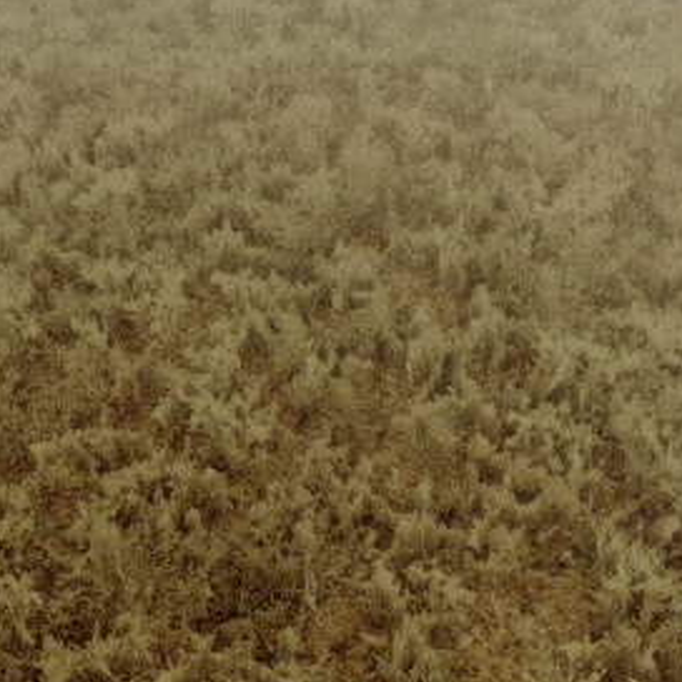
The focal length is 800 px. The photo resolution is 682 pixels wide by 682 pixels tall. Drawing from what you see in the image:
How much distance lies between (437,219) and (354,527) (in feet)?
9.14

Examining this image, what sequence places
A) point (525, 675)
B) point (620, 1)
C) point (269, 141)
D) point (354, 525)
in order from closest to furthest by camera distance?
point (525, 675), point (354, 525), point (269, 141), point (620, 1)

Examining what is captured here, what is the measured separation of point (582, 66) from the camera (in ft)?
28.4

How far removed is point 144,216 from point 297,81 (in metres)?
2.28

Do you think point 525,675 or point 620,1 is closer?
point 525,675

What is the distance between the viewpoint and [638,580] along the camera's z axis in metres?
5.03

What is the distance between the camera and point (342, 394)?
531cm

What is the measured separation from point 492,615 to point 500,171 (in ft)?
12.9

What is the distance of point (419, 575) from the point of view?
4834 millimetres

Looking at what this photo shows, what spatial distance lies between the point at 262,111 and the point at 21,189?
261 cm

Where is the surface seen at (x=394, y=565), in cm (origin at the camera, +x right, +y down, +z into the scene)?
(26, 125, 516)

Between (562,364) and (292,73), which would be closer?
(562,364)

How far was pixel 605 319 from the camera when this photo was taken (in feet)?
19.5

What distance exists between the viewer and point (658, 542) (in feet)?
16.9

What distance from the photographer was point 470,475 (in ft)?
17.1

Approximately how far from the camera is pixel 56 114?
8.11 m

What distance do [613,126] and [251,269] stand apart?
3795 millimetres

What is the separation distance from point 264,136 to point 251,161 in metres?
0.96

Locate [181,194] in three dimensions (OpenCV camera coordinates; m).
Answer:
(-1.38, -1.28, 6.79)

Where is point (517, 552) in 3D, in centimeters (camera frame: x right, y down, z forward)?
(93, 113, 508)

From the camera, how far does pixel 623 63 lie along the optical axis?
8.21 m

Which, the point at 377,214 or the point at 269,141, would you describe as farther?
the point at 269,141

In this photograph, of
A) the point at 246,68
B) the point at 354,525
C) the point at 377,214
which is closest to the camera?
the point at 354,525
